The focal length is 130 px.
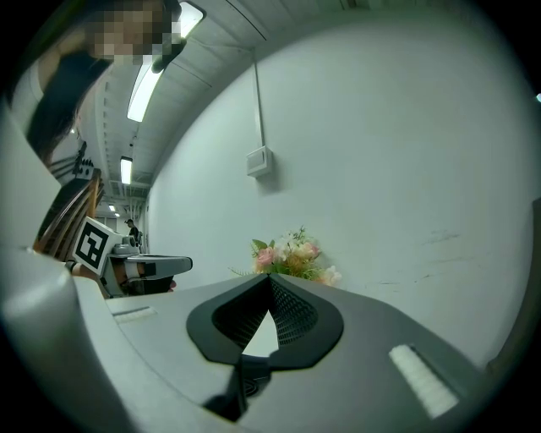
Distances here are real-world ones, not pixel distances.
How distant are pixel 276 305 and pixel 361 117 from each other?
0.464 metres

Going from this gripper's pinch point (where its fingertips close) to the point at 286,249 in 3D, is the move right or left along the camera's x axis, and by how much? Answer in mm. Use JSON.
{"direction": "right", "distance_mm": 39}

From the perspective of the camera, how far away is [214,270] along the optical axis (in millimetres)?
592

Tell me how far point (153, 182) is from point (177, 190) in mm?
2264

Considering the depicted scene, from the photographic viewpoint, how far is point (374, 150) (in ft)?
0.833

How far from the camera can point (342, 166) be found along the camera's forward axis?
0.302 metres

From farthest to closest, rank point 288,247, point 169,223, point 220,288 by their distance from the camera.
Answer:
point 169,223 > point 288,247 > point 220,288

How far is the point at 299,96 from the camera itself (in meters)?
0.378

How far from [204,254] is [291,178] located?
0.611 metres

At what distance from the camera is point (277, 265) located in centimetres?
24.8

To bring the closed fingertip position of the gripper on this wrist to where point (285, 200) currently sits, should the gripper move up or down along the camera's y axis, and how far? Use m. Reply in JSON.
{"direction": "up", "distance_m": 0.090}

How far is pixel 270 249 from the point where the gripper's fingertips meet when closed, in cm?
15.4

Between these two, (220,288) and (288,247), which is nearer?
(220,288)

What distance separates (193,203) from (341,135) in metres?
0.853

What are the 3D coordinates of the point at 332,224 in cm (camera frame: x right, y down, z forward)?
(15.9, 3.1, 31.1)

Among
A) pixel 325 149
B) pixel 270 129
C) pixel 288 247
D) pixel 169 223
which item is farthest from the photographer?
pixel 169 223

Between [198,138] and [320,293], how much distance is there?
1184mm

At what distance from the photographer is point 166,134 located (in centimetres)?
150.0

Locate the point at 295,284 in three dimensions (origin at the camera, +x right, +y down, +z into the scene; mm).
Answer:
(18, 53, 86)

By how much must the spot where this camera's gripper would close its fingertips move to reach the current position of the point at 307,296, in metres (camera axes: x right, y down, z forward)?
(0.029, -0.001, -0.037)

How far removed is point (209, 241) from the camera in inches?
24.70

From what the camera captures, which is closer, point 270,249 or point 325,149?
point 270,249

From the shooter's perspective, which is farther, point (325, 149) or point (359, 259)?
point (325, 149)

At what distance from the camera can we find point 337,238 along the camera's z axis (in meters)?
0.301

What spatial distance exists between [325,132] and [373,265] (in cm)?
38.5

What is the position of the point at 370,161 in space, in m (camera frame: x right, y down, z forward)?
(0.250, -0.128, 0.261)

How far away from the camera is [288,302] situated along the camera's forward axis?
0.254 feet
